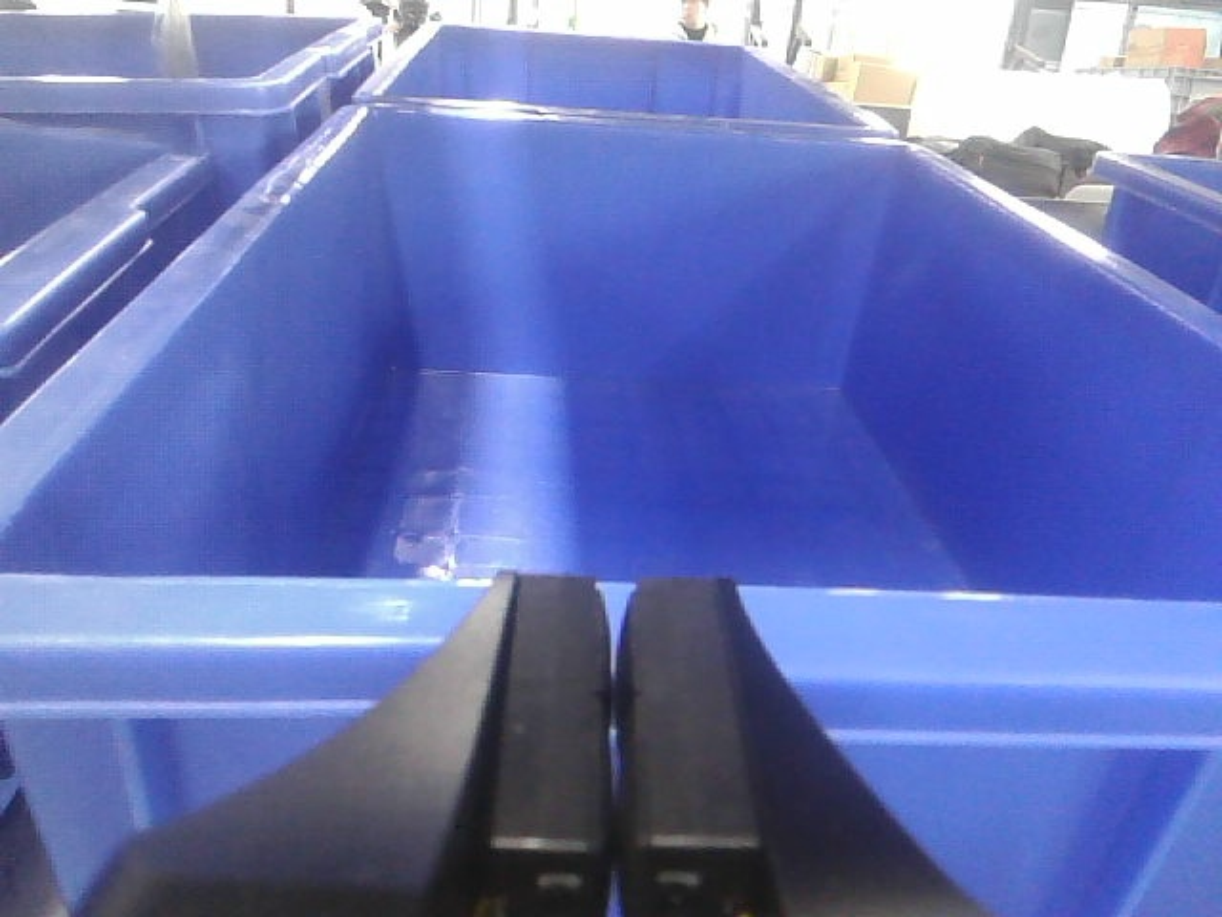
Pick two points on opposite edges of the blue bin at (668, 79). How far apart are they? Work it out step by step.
Actual span ≈ 34.1 cm
Endpoints: (392, 62), (827, 90)
Apparent span = √((827 - 392)² + (90 - 62)²) = 436 px
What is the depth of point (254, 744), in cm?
16.6
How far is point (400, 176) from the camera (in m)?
0.569
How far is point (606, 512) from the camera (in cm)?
49.0
